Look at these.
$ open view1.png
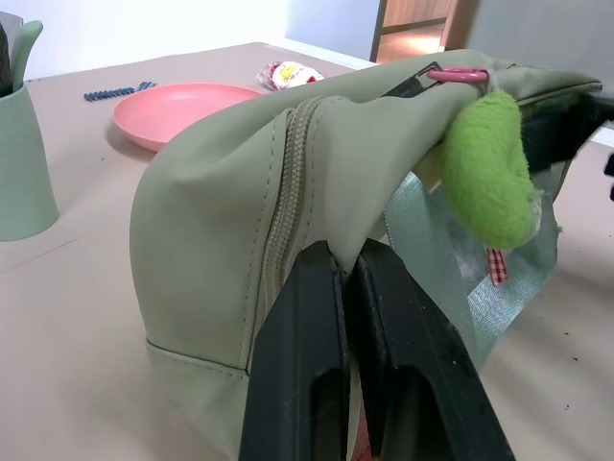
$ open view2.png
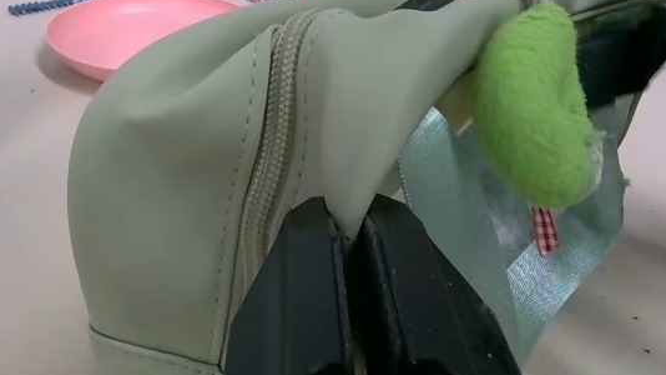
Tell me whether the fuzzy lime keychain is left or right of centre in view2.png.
right

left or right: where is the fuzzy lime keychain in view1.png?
right

